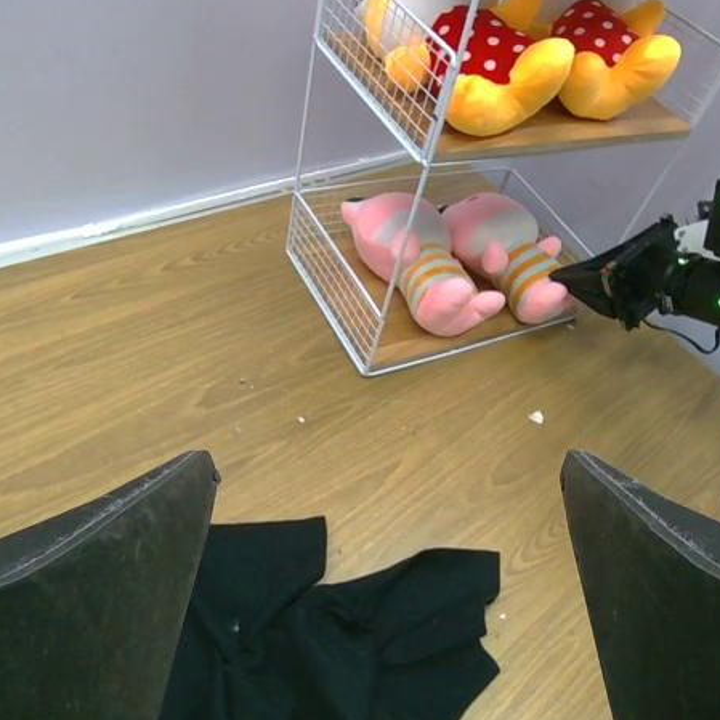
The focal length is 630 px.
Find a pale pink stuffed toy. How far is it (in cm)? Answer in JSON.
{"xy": [448, 305], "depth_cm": 60.6}
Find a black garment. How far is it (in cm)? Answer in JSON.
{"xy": [363, 671], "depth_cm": 42.1}
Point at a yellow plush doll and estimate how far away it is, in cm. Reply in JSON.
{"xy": [512, 74], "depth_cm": 44.4}
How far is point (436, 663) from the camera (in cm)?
45.6
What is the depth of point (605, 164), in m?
0.822
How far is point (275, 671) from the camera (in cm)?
41.6
